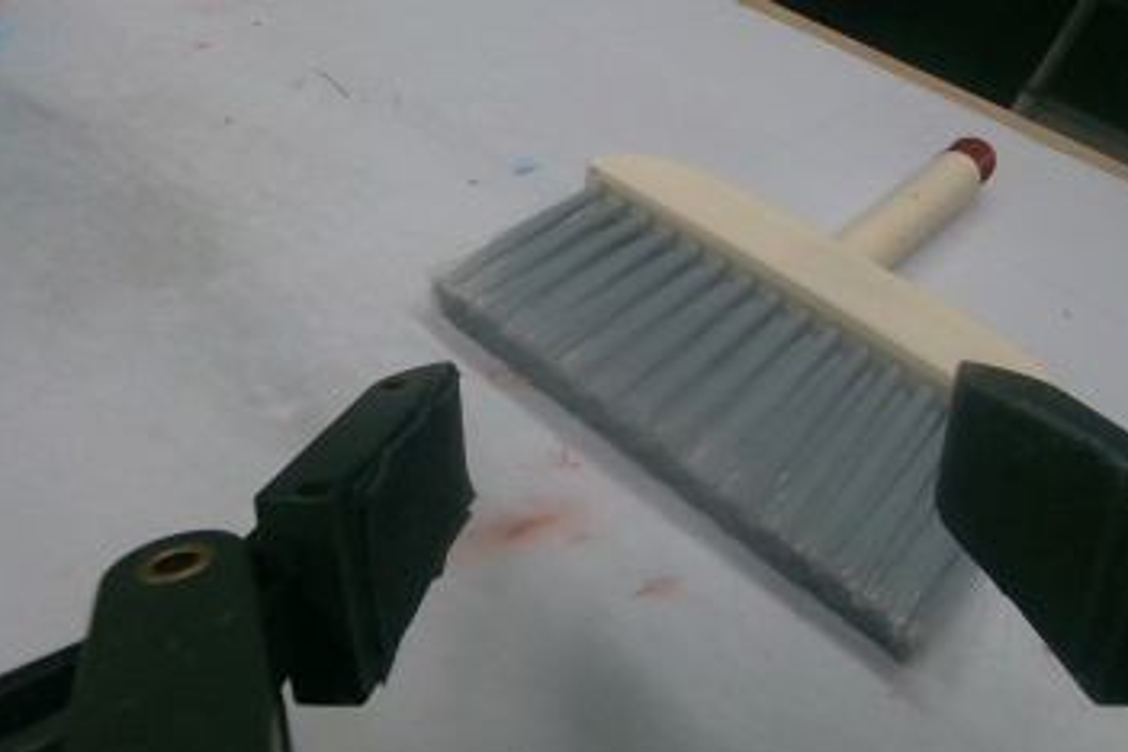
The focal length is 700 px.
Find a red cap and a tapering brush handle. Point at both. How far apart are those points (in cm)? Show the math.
Red cap: at (968, 146), depth ≈ 29.5 cm
Tapering brush handle: at (936, 194), depth ≈ 26.0 cm
Offset in the image plane ≈ 4.2 cm
Depth offset = 29.5 − 26.0 = 3.5 cm
Straight-line distance = √(offset in the image plane² + depth offset²) = √(4.2² + 3.5²) = 5.5 cm
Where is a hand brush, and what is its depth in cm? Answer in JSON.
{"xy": [740, 348], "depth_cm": 18.5}
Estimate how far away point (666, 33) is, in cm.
38.4
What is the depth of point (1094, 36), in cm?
133.4
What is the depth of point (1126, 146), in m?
1.39
